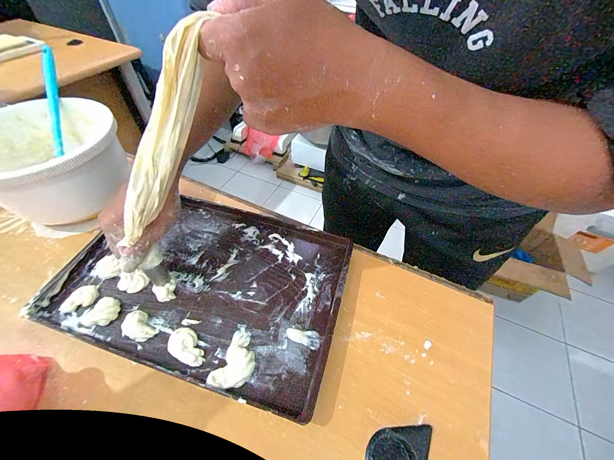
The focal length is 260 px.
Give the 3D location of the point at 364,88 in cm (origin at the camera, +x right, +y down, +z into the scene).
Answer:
(3.9, -9.6, 17.4)

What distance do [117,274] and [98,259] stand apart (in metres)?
0.052

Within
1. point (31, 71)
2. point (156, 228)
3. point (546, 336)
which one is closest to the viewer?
point (156, 228)

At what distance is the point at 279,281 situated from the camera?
36.8 centimetres

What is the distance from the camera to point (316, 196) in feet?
4.977

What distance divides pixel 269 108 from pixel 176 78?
7.9 cm

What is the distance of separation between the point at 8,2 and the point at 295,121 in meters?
2.059

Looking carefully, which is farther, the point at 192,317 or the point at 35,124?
the point at 35,124

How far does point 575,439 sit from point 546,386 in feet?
0.569

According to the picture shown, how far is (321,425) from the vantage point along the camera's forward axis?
27.2 cm

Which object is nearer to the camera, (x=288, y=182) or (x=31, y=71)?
(x=31, y=71)

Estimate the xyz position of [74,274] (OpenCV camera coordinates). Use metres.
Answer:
(-0.323, 0.062, 0.359)

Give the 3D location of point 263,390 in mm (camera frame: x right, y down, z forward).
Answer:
(-49, 178, 287)

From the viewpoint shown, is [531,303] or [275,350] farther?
[531,303]

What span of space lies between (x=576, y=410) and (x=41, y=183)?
1.639 metres

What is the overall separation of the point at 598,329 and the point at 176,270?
1.677 m

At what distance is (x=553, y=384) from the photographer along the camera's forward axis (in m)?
1.037

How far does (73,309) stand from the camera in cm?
33.0

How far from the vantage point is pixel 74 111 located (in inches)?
17.71

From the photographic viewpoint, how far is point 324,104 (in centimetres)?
18.7

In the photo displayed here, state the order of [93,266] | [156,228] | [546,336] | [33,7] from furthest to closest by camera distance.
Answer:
[33,7], [546,336], [93,266], [156,228]

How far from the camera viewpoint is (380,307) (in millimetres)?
356

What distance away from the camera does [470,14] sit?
0.546 ft
